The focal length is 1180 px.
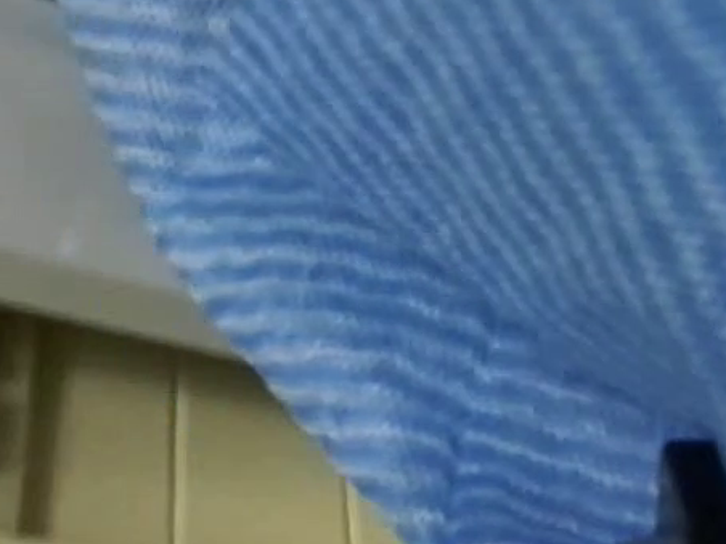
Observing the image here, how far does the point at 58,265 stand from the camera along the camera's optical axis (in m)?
0.444

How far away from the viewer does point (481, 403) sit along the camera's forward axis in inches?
7.06

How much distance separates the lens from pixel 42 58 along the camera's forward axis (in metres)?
0.475

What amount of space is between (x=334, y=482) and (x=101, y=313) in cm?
14.3

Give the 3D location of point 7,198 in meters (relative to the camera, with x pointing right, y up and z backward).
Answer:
(-0.125, 0.025, -0.443)

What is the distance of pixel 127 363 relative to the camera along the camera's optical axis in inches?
21.27

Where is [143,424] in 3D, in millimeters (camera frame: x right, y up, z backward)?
(-95, -67, -524)

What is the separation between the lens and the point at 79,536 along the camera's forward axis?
47.8 centimetres

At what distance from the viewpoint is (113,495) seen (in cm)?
49.7

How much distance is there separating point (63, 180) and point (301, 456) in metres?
0.171

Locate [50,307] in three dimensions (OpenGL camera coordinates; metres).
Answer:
(-0.116, -0.014, -0.461)

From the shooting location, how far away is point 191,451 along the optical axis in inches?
20.68

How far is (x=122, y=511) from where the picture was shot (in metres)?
0.494

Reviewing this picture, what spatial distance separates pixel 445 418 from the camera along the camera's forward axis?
18.0 cm
